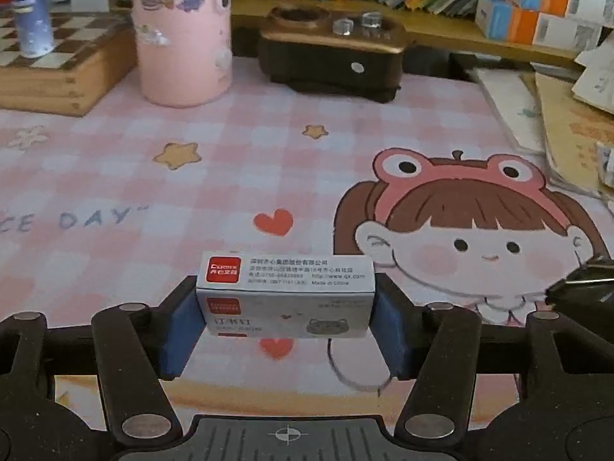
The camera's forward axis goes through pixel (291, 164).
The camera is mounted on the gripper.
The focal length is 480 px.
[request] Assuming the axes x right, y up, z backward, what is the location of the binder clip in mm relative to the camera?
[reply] [115, -41, -142]
